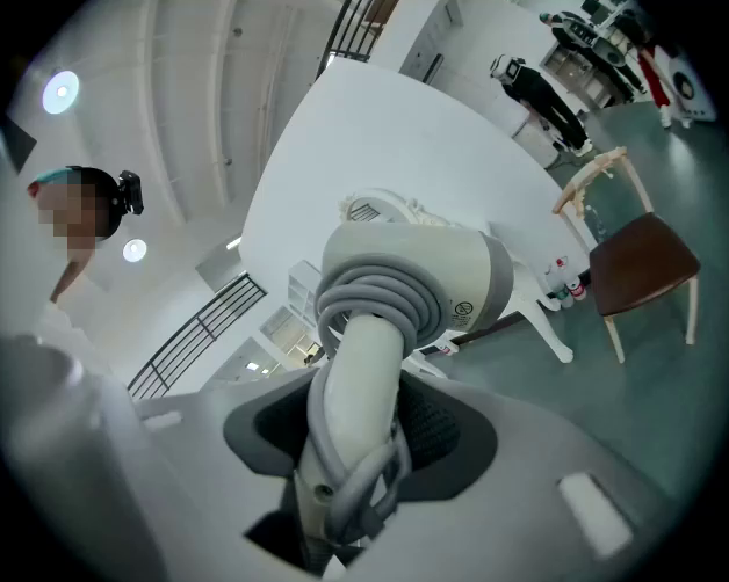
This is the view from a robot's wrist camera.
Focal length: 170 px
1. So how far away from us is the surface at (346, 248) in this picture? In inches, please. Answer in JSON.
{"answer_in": 4.1}
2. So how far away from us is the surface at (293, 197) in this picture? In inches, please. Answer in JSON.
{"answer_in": 57.8}
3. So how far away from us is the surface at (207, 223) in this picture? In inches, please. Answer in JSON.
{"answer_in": 134.7}
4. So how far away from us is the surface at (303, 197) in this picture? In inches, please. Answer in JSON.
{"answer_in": 55.4}
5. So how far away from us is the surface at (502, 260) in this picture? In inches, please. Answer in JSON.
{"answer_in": 4.0}
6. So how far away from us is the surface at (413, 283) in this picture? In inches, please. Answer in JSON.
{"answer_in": 3.8}
